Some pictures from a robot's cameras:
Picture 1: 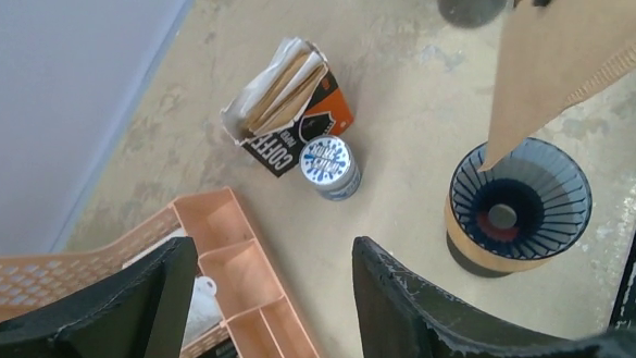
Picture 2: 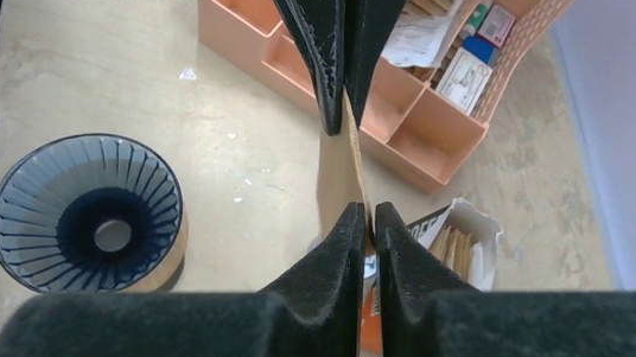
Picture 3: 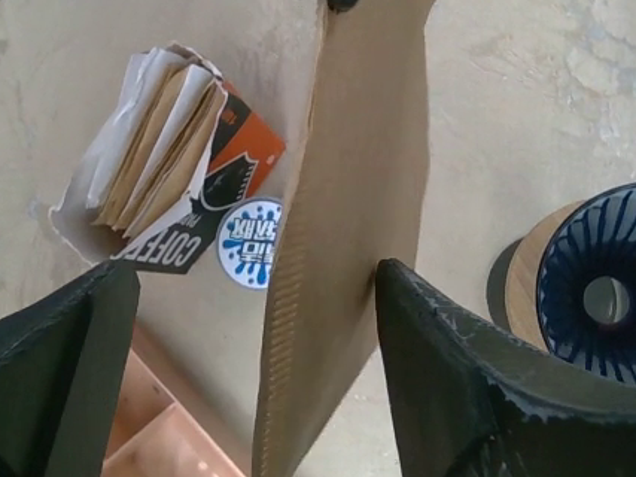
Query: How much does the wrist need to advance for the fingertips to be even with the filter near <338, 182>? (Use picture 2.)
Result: 20 mm
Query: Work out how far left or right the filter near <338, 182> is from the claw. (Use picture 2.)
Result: left 12 mm
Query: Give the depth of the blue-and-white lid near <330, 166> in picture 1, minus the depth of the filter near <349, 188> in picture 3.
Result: 380 mm
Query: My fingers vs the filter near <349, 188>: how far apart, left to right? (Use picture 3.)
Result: right 22 mm
